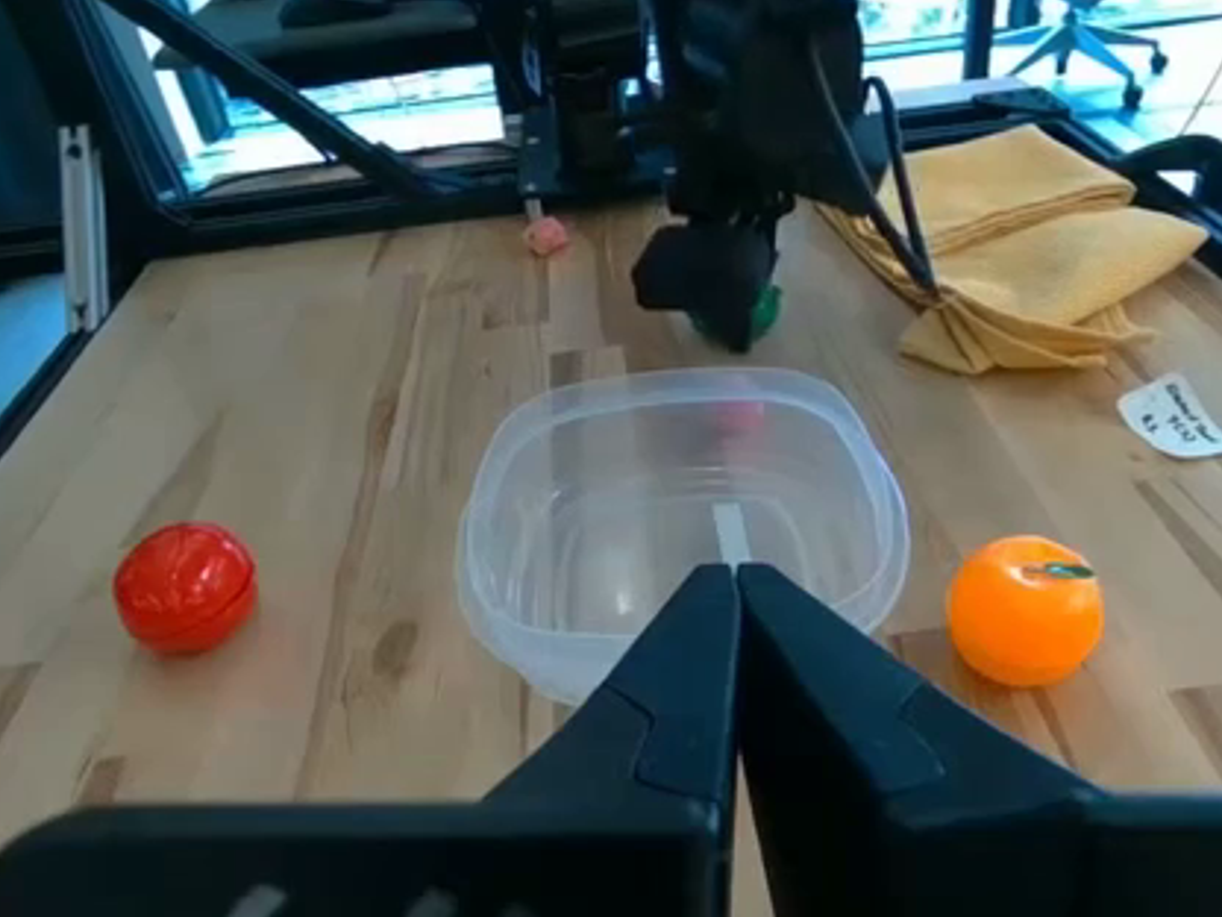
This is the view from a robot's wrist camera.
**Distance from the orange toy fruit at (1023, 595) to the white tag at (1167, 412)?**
204 mm

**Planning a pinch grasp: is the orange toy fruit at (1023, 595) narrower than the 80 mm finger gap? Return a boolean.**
true

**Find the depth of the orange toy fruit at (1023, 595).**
329 mm

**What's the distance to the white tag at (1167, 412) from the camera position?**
472 mm

